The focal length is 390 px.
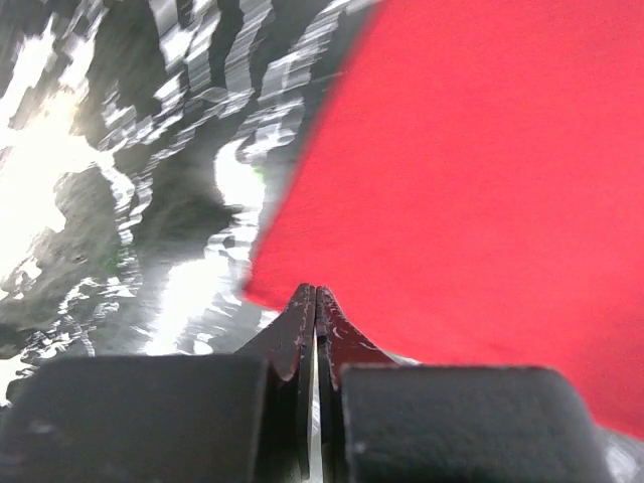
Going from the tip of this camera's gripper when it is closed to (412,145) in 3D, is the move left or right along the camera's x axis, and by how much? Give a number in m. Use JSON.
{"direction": "right", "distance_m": 0.055}

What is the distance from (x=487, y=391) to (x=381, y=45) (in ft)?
0.731

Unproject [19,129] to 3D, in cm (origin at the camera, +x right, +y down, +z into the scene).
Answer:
(-13.1, -5.0, 16.8)

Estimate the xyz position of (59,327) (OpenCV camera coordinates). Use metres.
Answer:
(-0.132, 0.041, 0.194)

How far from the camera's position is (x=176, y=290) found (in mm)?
211

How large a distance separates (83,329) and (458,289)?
0.230 m

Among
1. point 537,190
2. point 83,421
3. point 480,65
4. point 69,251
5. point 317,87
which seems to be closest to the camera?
point 83,421

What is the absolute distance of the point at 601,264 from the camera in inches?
11.64

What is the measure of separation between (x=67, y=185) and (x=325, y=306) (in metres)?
0.141

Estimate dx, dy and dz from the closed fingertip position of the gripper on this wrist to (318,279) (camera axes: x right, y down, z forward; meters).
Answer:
(-0.001, 0.001, 0.091)

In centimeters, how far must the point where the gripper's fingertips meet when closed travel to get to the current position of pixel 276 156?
9.5

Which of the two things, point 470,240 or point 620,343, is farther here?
point 620,343

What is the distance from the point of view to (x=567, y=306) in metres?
0.303

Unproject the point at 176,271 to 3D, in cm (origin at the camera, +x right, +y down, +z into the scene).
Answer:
(-7.8, 1.4, 20.8)

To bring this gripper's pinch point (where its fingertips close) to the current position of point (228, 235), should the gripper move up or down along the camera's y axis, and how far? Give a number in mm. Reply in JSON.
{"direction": "up", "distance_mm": 24}

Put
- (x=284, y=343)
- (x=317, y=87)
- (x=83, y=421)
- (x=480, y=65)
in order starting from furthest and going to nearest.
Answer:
1. (x=480, y=65)
2. (x=317, y=87)
3. (x=284, y=343)
4. (x=83, y=421)

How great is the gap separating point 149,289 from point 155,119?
8.6 cm

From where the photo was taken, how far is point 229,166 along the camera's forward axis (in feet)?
0.670

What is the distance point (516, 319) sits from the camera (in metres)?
0.297

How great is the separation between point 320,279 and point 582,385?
0.246 m

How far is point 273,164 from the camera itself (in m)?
0.212

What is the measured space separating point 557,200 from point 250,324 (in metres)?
0.223

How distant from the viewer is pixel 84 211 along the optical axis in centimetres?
18.5

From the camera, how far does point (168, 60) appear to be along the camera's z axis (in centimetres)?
18.2

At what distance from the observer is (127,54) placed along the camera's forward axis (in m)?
0.175

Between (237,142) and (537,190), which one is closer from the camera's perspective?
(237,142)

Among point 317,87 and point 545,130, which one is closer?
point 317,87
